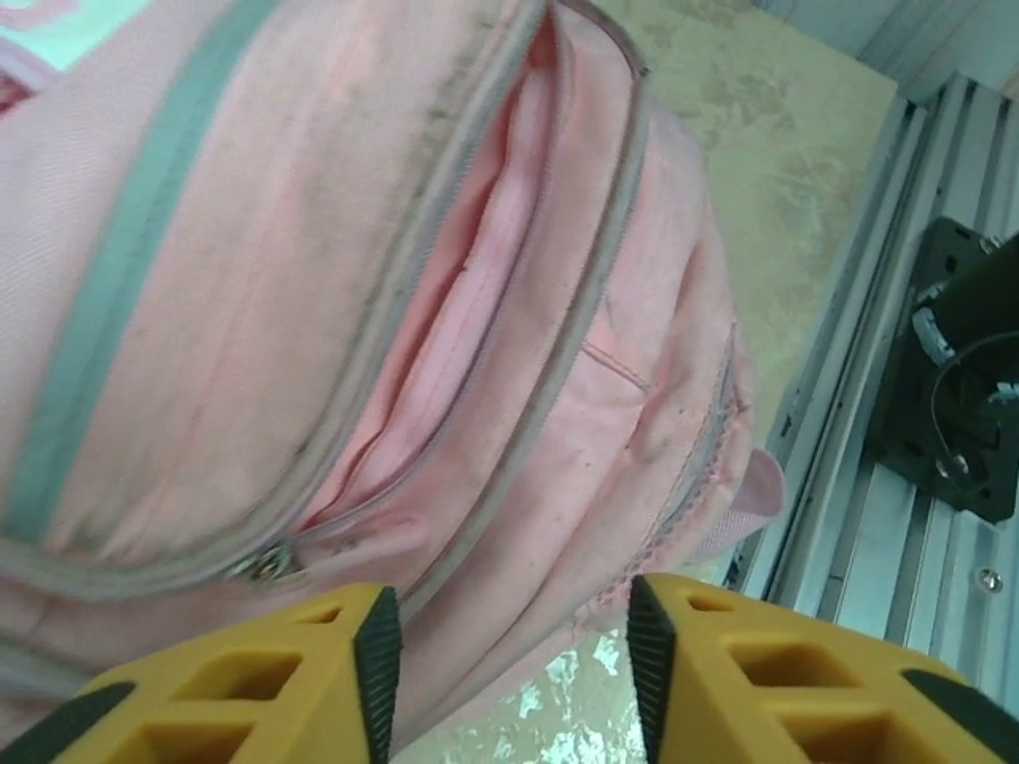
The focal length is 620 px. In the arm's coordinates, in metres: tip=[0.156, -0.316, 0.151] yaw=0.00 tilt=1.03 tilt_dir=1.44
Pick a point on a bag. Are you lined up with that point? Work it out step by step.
Bag: pixel (478, 287)
Where the gripper would land, going straight down: (421, 691)
Error right in the picture ≈ -0.002 m
Error up in the picture ≈ 0.084 m
Picture right, in the arm's axes = (cos(yaw), sin(yaw)) = (cos(0.00), sin(0.00)) = (1.000, 0.000)
Picture up, in the arm's axes = (-sin(yaw), cos(yaw)) = (0.000, 1.000)
Move = error right · picture right + error up · picture up = -0.002 · (1.000, 0.000) + 0.084 · (0.000, 1.000) = (-0.002, 0.084) m
Goal = tip + move = (0.156, -0.316) + (-0.002, 0.084) = (0.154, -0.232) m
Distance to move = √((-0.002)² + 0.084²) = 0.084 m
Lined up (within 0.02 m)? 0.084 ≥ 0.02, so no
